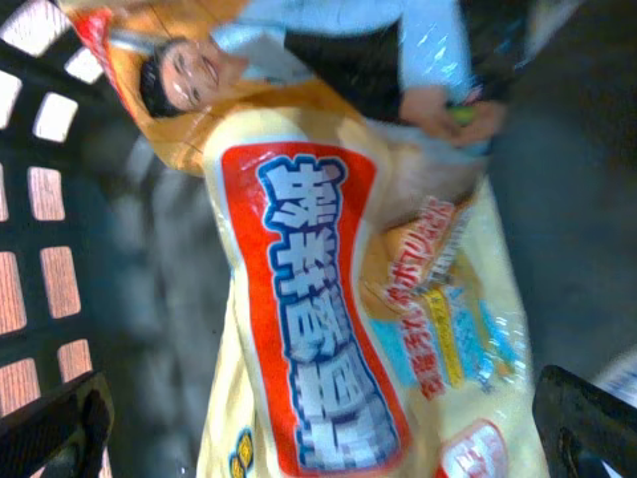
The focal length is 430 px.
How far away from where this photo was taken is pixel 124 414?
0.577 ft

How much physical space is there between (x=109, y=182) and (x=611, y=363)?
0.203 meters

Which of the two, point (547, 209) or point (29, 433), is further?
point (547, 209)

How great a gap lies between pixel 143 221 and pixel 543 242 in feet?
0.506

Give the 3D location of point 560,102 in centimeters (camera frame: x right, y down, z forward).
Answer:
(8.5, -4.8, 14.9)

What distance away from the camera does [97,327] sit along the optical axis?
17.2 centimetres

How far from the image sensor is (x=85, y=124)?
0.550 feet

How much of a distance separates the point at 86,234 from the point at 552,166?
18.0cm

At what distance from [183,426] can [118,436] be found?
26 mm

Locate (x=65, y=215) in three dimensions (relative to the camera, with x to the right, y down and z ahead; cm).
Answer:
(-9.8, -0.9, 16.8)

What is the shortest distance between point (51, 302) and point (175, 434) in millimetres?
72

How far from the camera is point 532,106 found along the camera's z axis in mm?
151

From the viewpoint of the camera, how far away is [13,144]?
0.486 feet

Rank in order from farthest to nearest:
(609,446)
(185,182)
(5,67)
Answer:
(185,182), (5,67), (609,446)

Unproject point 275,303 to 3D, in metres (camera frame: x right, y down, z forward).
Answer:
(-0.010, 0.014, 0.097)

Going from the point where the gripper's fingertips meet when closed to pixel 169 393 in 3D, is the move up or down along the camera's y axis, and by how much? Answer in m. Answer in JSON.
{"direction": "down", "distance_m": 0.030}

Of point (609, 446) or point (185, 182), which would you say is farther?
point (185, 182)

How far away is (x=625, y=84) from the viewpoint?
14.5 centimetres

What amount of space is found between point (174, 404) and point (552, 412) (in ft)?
0.473

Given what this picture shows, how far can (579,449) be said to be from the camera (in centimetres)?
7.7

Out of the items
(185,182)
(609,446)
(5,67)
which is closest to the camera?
(609,446)

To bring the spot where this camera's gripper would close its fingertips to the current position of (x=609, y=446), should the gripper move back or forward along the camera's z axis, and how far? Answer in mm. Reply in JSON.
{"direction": "back", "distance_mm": 26}

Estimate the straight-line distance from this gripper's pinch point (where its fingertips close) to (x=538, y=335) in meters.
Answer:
0.098

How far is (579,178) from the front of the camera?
15.0 cm

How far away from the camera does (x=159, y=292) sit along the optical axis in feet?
0.583

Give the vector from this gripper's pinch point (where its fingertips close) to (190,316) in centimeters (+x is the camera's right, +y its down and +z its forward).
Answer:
(-5.3, -0.2, 8.1)
